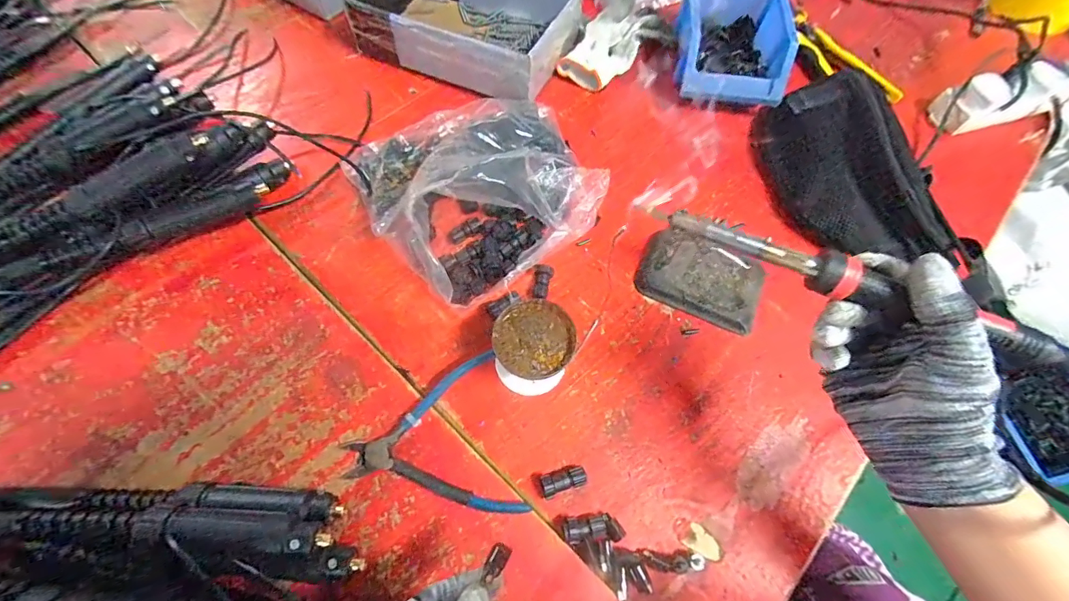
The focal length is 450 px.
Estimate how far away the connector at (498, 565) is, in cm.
27.3
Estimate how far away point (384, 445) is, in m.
0.363
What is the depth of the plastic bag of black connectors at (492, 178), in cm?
45.3
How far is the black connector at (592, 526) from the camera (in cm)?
36.1
